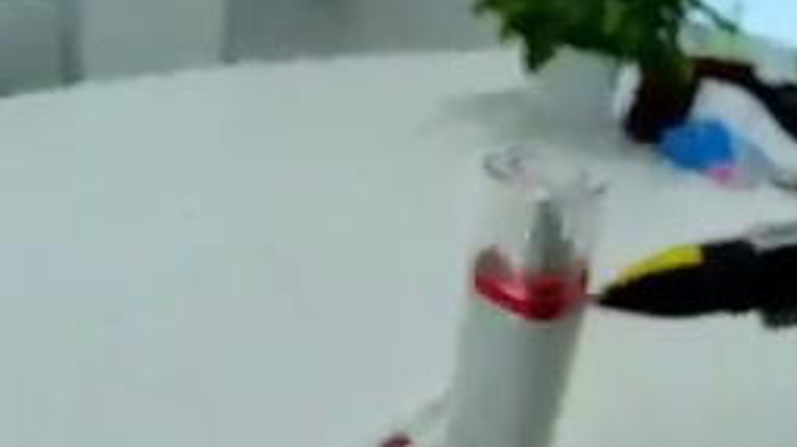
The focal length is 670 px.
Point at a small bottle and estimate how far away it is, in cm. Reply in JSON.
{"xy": [532, 261], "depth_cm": 23.0}
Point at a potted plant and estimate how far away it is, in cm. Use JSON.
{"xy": [595, 1], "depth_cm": 86.0}
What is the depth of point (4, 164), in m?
0.571
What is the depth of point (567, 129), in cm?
100.4
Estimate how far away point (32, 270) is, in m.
0.407
